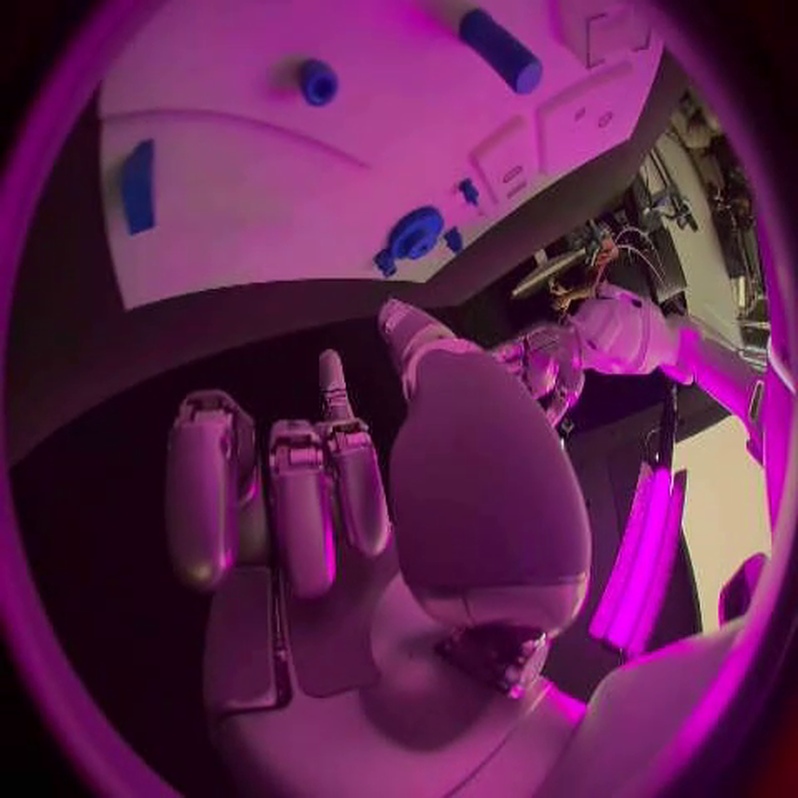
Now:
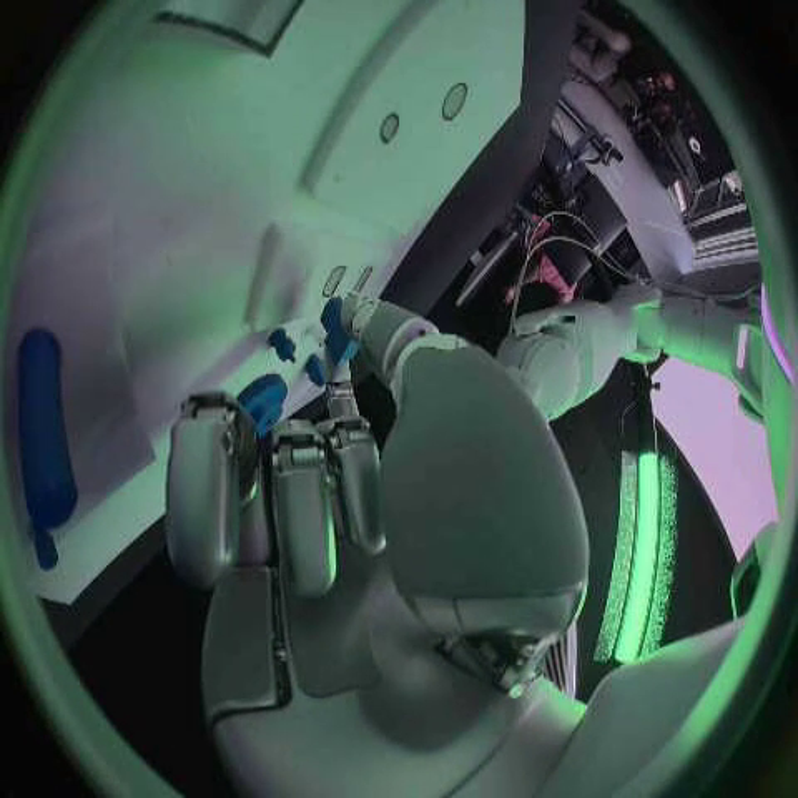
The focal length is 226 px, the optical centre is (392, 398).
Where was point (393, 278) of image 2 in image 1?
[517, 210]
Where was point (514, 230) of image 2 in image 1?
[583, 247]
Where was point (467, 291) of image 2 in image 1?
[524, 287]
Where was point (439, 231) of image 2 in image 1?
[553, 196]
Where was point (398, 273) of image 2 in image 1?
[521, 208]
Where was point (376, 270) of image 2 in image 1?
[521, 191]
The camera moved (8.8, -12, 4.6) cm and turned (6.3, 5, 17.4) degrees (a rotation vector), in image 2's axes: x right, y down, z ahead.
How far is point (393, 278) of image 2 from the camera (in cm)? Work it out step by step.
In image 1: (517, 210)
Lens distortion: too large to triangulate
Depth by eye ≈ 24.5 cm
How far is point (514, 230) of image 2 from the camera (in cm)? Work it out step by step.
In image 1: (583, 247)
Lens distortion: too large to triangulate
Depth by eye ≈ 119.8 cm
